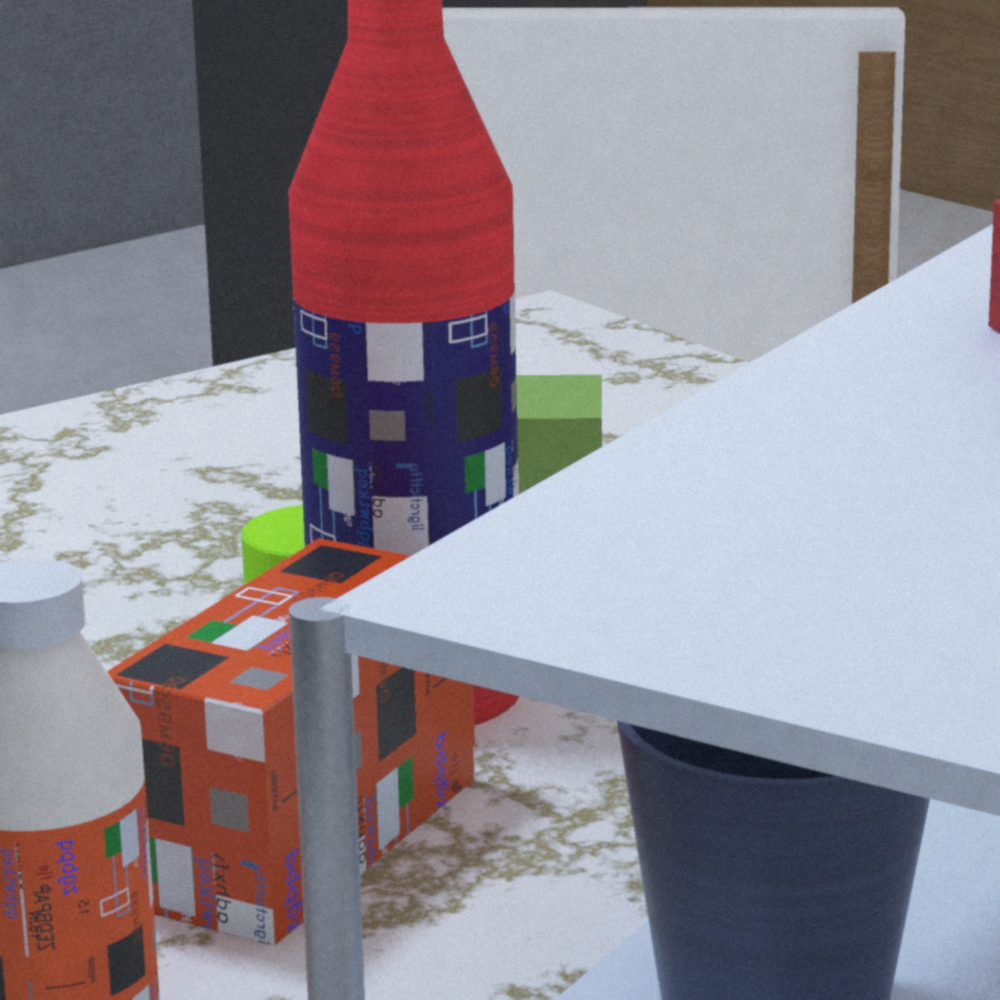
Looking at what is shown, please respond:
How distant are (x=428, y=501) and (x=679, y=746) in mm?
195

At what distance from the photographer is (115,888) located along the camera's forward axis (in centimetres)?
75.2

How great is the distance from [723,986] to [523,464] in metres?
0.410

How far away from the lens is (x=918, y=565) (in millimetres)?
684

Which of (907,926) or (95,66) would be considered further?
(95,66)

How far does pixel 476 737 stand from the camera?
3.233 feet

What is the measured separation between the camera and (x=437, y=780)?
0.928 metres

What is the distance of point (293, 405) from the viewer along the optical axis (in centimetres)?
132.6

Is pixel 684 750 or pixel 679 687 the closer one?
pixel 679 687

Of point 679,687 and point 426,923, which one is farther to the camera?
point 426,923

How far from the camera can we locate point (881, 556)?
2.264ft

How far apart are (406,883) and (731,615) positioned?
0.261 m

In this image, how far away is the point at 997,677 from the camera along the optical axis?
2.042 ft

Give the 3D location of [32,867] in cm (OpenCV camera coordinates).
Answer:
(-12.2, 9.6, 73.9)

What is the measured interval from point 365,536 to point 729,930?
266mm

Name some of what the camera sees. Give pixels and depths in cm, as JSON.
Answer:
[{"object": "box", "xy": [246, 748], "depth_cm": 83.0}]

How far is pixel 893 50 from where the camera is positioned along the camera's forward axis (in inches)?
84.02

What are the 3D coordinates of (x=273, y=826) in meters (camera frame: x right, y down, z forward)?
(-0.067, 0.097, 0.839)
